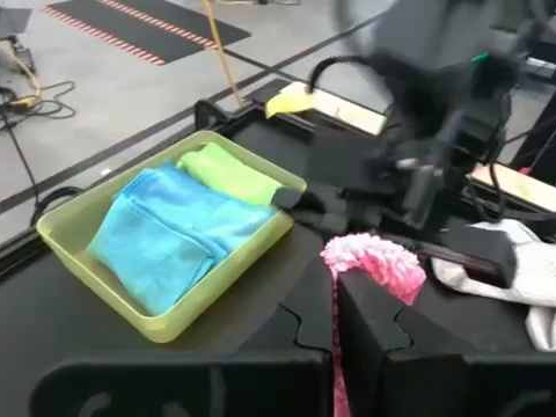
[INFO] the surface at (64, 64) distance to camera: 2.74 m.
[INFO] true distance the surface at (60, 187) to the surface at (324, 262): 2.01 m.
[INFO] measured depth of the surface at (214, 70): 2.87 m.
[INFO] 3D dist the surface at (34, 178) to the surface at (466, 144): 2.04 m.
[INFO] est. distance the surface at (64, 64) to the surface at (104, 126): 0.92 m.
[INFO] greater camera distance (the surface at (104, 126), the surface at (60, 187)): The surface at (104, 126).
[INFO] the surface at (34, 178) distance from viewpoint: 1.84 m.
